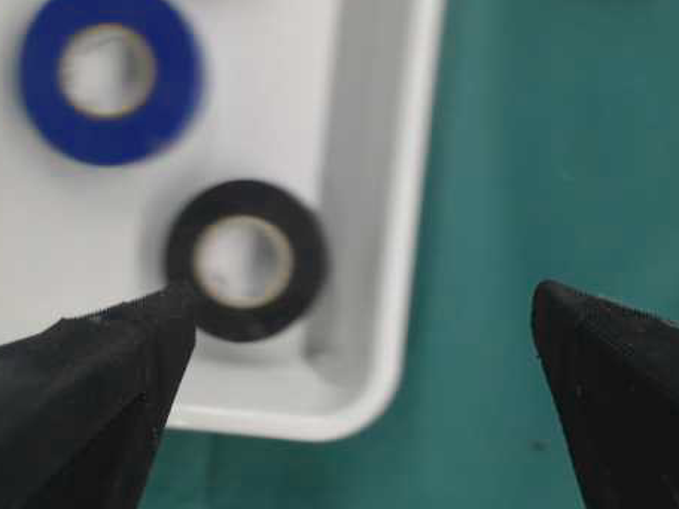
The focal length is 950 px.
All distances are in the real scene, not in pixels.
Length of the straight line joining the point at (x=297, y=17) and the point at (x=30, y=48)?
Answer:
approx. 10.8 centimetres
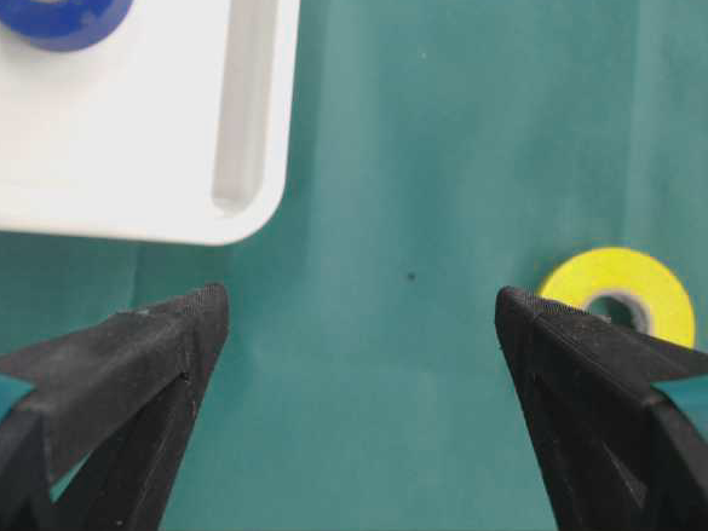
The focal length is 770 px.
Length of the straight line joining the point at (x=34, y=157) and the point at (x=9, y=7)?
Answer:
approx. 7.4 centimetres
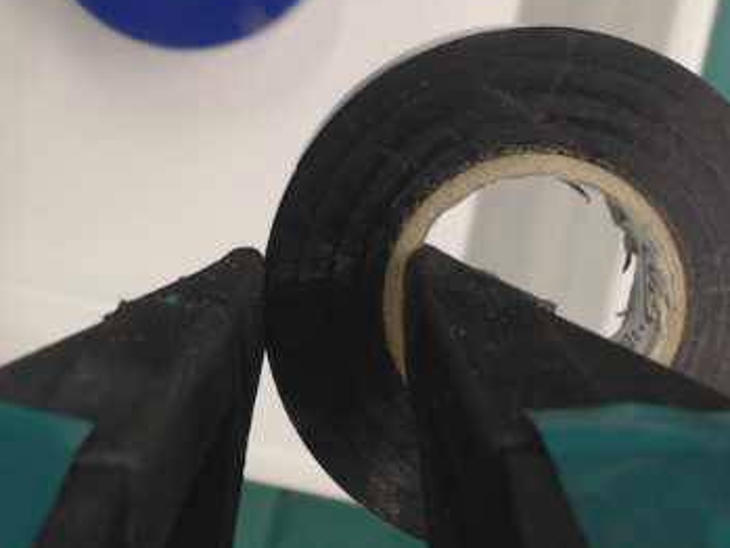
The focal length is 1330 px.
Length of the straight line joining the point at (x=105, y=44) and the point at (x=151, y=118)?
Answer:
approx. 2.3 centimetres
